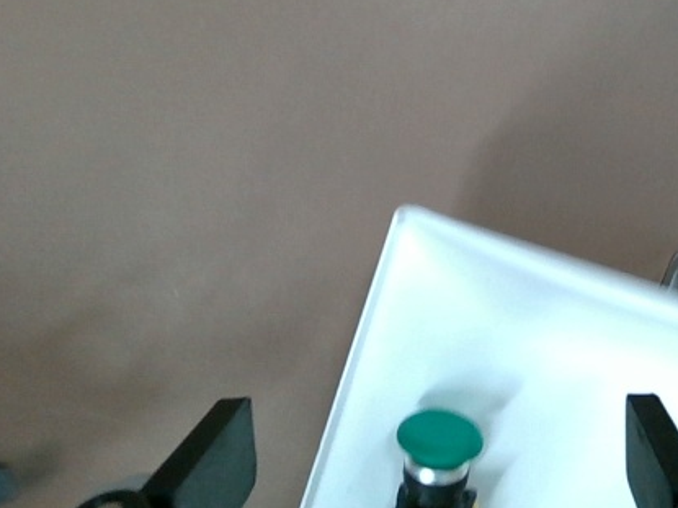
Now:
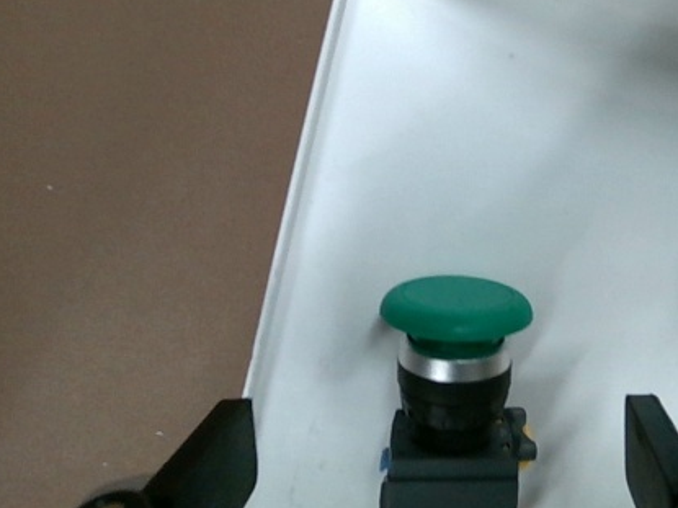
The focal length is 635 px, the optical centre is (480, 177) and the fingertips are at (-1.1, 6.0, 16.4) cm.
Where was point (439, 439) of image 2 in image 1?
out of view
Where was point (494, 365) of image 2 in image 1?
[458, 473]
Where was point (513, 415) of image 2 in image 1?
[469, 495]
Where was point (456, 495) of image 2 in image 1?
out of view
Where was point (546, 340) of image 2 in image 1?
[491, 452]
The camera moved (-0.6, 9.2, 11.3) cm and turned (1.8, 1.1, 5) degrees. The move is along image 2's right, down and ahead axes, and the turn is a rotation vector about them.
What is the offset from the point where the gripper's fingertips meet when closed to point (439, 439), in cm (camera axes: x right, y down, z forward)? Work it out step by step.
In image 1: out of view, so can't triangulate
Estimated depth: about 15.6 cm
Right of the camera = (x - centre x) * depth / focal length = (439 - 480) * 15.6 / 635 = -1.0 cm
Down from the camera = (y - centre y) * depth / focal length = (439 - 177) * 15.6 / 635 = 6.4 cm
Offset = (right, down, depth) - fingertips = (-1.0, 6.4, 15.6) - (-1.1, 6.0, 16.4) = (0.1, 0.4, -0.8) cm
Between the fingers? yes
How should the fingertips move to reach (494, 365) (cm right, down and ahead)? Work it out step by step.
In image 1: (458, 473)
Lens distortion: small
With the camera's turn undone = (458, 473) rotated by (-1.8, -1.1, -5) degrees = (473, 499)
Disparity in y = 499 - 365 = 134 px
Pixels from centre = 499 - 177 = 322 px
Depth = (focal length * move down - pixels from centre * move ahead) / disparity = (635 * 9.2 - 322 * 11.3) / 134 = (5842 - 3638.6) / 134 = 2203.4 / 134 = 16.4 cm
Right of the camera = (x - centre x) * depth / focal length = (494 - 480) * 16.4 / 635 = 0.4 cm
Down from the camera = (y - centre y) * depth / focal length = (365 - 177) * 16.4 / 635 = 4.9 cm
Offset = (right, down, depth) - fingertips = (0.4, 4.9, 16.4) - (-1.1, 6.0, 16.4) = (1.5, -1.1, 0.0) cm
Between the fingers? maybe
